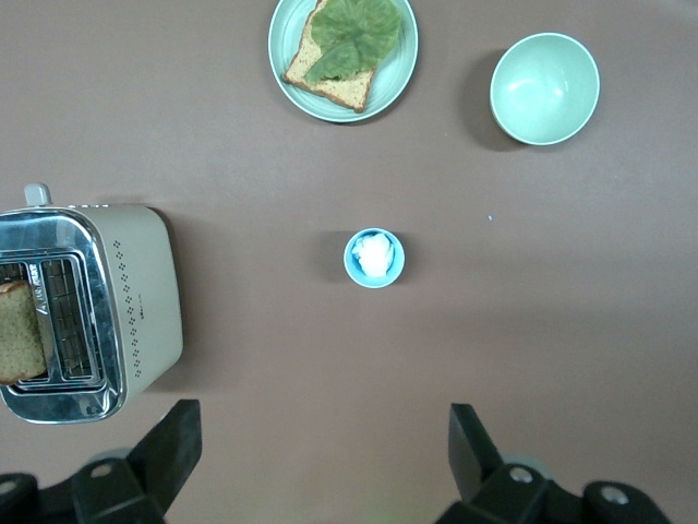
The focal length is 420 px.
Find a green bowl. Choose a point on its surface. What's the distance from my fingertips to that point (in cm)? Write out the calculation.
Where the fingertips would meet: at (325, 426), depth ≈ 16.4 cm
Green bowl: at (544, 90), depth ≈ 56.6 cm
Ahead = object depth - fingertip depth = 56.6 - 16.4 = 40.2 cm
Right of the fingertips ≈ 27.0 cm
Down from the fingertips ≈ -30.0 cm
Distance = √(ahead² + right² + down²) = √(40.2² + 27.0² + (-30.0)²) = 57.0 cm
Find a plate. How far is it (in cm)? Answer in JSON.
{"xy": [398, 82], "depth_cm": 57.5}
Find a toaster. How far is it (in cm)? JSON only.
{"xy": [94, 310], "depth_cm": 46.6}
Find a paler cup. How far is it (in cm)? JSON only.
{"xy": [374, 257], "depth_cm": 58.7}
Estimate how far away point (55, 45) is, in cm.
59.8
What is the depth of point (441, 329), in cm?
63.7
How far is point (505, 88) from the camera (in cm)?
56.3
